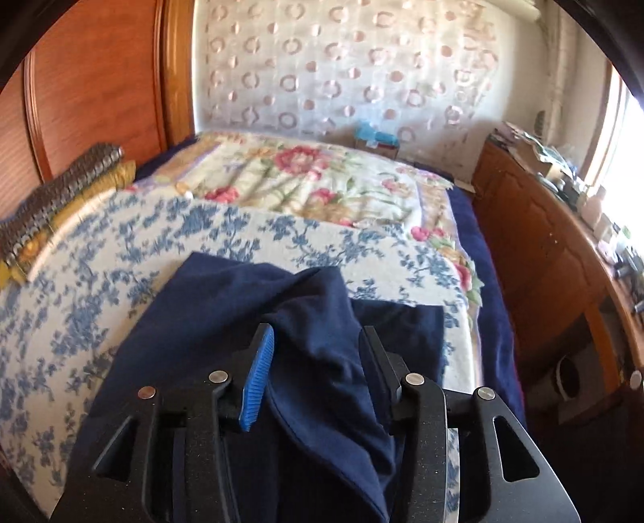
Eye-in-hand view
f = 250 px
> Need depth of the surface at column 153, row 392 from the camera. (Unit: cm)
6.1 cm
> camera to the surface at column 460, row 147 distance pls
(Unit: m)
1.506 m
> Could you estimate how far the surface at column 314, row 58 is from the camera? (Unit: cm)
130.9 cm
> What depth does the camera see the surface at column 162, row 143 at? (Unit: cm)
100.5 cm
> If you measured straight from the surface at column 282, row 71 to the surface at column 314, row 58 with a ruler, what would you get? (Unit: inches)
10.3 in
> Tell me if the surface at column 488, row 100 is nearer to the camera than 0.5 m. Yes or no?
no
